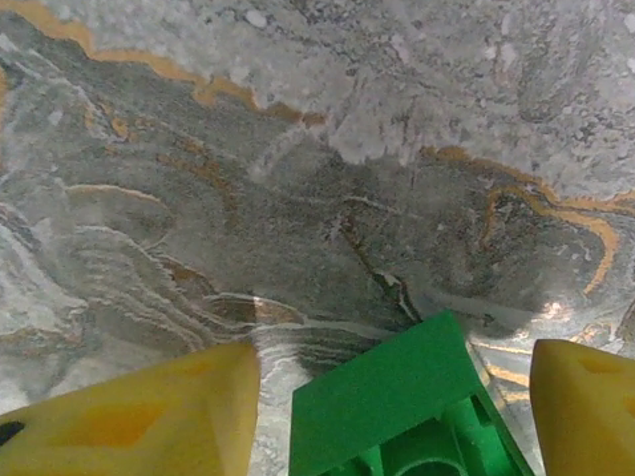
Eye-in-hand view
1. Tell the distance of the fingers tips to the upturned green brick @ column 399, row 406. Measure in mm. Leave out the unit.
15
